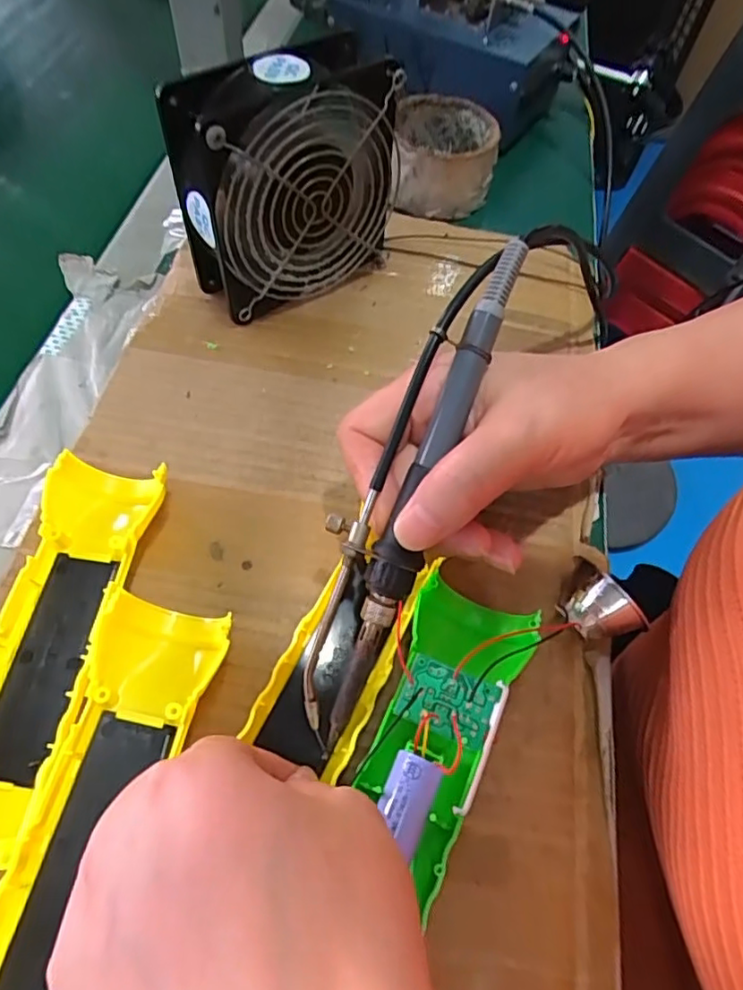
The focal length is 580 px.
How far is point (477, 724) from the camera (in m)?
0.218
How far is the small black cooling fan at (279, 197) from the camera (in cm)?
33.8
